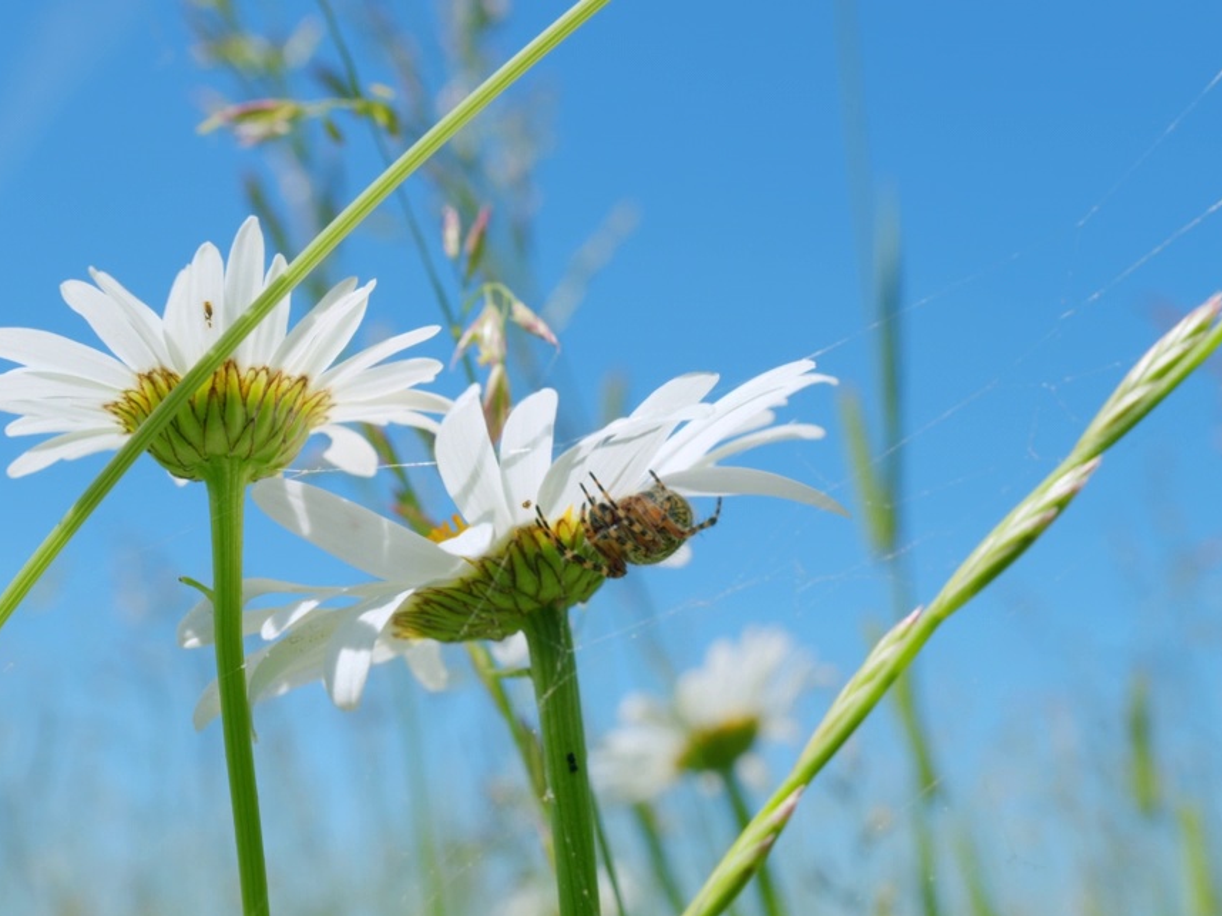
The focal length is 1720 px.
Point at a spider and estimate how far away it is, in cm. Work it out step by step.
Location: (631, 527)
Opposite edges: (551, 540), (721, 513)
Apparent span = √((721 - 551)² + (540 - 513)²) = 172 px
Physical span ≈ 1.2 cm
Depth = focal length · physical span / apparent span = 1720 · 1.2 / 172 = 12.0 cm
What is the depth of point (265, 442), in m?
0.121
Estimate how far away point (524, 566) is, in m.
0.121
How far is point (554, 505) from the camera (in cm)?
12.5
